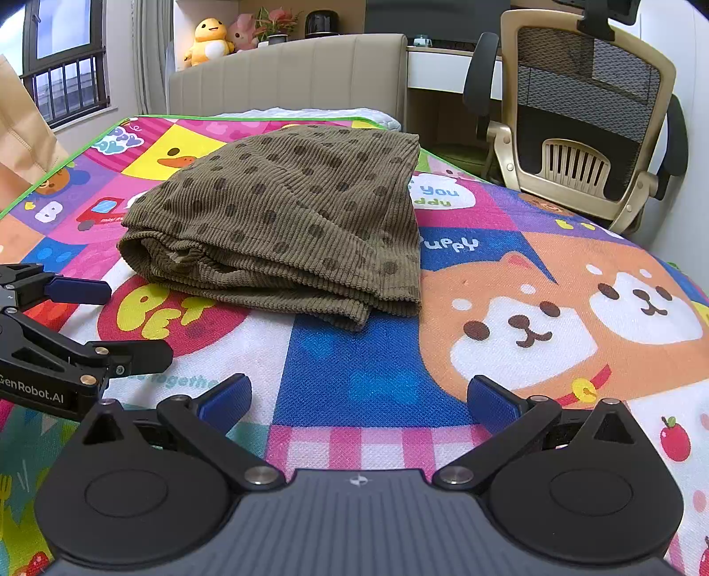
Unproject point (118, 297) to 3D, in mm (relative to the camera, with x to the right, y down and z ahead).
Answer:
(-176, -5, 196)

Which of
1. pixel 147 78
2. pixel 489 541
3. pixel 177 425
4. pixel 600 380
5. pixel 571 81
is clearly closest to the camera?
pixel 489 541

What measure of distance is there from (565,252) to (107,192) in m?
0.59

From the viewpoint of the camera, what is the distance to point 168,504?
0.04 m

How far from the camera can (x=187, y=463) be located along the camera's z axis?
0.06 meters

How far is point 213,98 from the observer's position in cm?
130.1

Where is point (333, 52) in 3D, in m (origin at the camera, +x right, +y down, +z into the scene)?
(-0.105, -0.976, 1.011)

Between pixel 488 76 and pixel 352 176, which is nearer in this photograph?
pixel 352 176

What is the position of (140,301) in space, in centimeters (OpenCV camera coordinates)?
(-14.7, -0.2, 18.6)

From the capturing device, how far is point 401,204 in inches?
7.16

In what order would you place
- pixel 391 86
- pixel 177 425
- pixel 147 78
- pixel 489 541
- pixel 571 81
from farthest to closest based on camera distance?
pixel 147 78 > pixel 391 86 > pixel 571 81 > pixel 177 425 > pixel 489 541

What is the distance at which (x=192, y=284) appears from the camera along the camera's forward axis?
0.17 m

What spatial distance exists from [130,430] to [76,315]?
201 mm

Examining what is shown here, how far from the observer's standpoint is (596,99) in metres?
0.56

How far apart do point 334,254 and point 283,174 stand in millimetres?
67

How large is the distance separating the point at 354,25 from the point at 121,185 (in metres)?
1.62

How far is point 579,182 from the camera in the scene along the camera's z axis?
0.69 metres

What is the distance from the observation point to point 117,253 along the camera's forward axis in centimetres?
25.6

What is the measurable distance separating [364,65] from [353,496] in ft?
4.37

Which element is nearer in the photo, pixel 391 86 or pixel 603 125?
pixel 603 125

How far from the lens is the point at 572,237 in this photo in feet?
0.97

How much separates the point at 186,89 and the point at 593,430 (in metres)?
1.99
